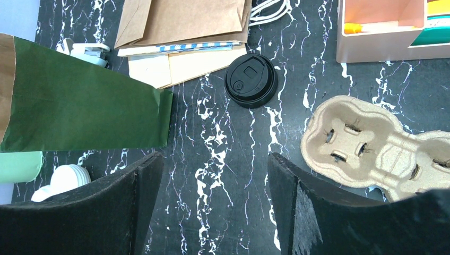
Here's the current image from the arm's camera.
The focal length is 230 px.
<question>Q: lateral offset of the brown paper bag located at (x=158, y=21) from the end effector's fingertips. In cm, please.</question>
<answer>left by 12.2cm</answer>
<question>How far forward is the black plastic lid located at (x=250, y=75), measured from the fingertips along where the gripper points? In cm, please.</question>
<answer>22.6cm</answer>
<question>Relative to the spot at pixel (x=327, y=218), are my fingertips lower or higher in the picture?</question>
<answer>higher</answer>
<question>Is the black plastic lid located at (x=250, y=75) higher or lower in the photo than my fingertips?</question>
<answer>higher</answer>
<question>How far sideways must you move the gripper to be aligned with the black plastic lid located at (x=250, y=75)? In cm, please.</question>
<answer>right by 5.2cm</answer>
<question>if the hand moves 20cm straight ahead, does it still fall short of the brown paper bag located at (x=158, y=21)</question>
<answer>yes</answer>
